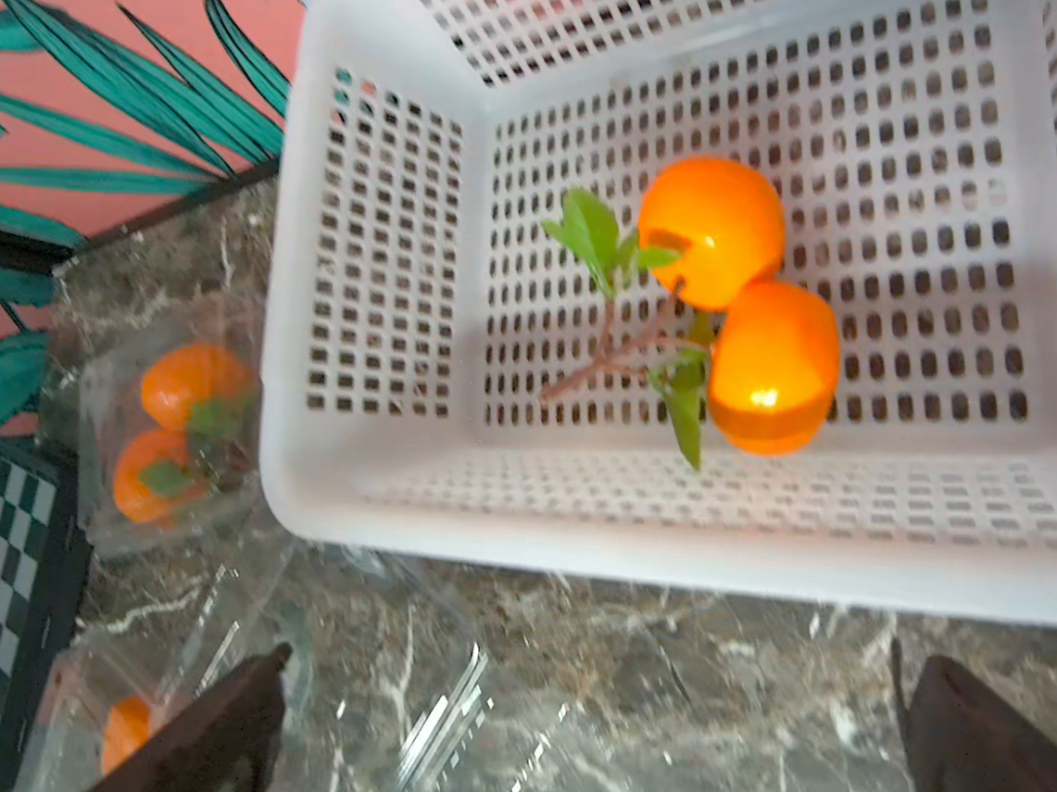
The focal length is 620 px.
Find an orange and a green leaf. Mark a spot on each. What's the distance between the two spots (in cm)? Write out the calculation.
Orange: at (713, 212), depth ≈ 24.1 cm
Green leaf: at (34, 178), depth ≈ 53.5 cm
Gap across the image ≈ 53.2 cm
Depth gap = 53.5 - 24.1 = 29.4 cm
Straight-line distance = √(gap across the image² + depth gap²) = √(53.2² + 29.4²) = 60.8 cm
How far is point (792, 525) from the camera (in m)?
0.191
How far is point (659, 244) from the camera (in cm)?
25.2
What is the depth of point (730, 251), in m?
0.238
